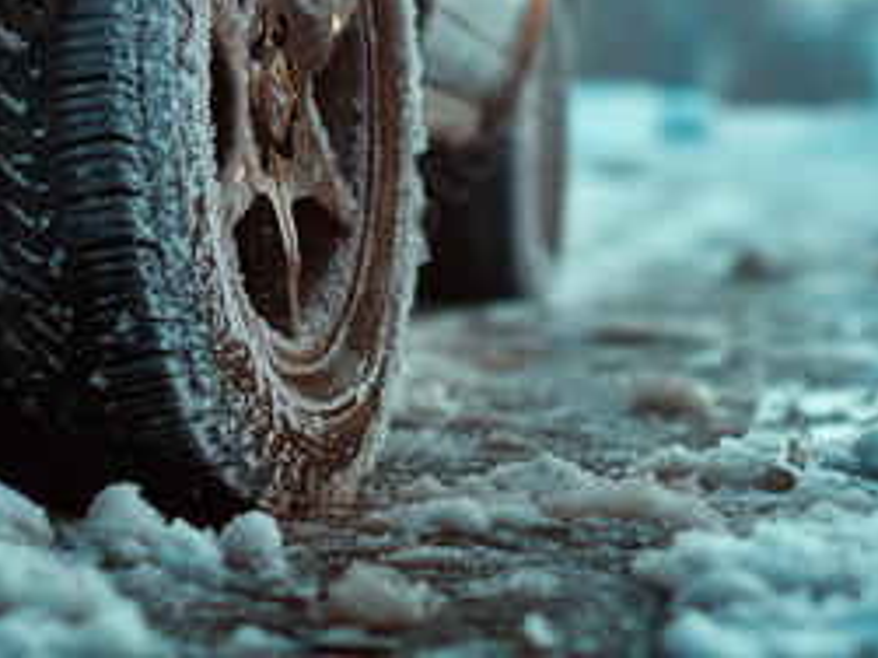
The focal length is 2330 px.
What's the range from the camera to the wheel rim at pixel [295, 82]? 1.78 meters
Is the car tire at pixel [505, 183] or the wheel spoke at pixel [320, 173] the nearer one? the wheel spoke
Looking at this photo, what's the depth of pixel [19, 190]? 1.52 meters
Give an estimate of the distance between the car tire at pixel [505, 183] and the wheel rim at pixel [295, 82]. 1.54 meters
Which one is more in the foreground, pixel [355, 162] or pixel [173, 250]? pixel [173, 250]
